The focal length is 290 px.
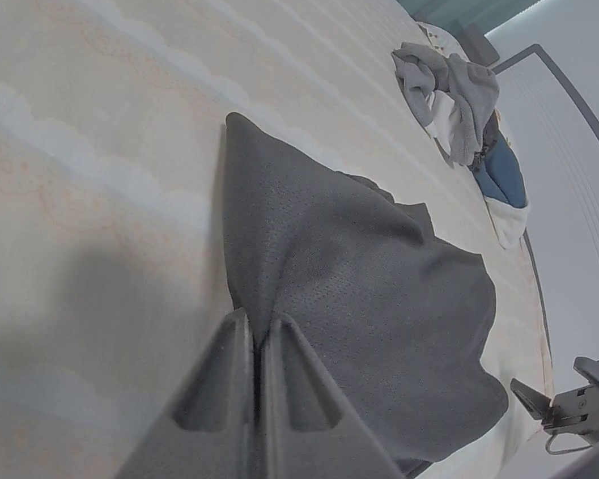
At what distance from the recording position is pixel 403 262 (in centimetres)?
21.4

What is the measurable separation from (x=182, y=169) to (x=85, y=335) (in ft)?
0.241

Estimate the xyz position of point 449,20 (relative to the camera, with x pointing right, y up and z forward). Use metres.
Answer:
(0.920, 1.179, 1.310)

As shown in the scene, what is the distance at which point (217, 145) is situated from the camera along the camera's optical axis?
0.130 m

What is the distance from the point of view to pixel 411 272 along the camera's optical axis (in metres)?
0.220

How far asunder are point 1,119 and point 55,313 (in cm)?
6.9

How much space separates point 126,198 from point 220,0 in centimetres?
16.4

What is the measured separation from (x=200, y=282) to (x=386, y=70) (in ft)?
1.335

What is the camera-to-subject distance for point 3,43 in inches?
2.38

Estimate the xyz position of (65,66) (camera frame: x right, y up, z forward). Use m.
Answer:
(-0.094, 0.066, 0.081)

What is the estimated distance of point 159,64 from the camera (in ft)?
0.374

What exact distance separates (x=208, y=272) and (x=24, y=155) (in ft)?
0.266

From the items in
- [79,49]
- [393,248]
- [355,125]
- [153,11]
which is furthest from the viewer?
[355,125]

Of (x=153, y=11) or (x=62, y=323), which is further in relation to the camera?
(x=153, y=11)

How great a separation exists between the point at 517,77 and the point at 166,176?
5.413ft

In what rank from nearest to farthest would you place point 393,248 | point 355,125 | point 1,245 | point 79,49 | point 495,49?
point 1,245, point 79,49, point 393,248, point 355,125, point 495,49

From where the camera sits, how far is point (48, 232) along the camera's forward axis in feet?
0.242

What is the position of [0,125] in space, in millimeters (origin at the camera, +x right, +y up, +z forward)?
(-101, 33, 63)

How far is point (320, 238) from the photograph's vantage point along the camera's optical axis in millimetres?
151

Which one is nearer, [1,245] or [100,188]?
[1,245]

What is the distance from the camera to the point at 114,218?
0.091 meters

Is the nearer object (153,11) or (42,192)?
(42,192)

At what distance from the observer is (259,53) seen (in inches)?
6.78
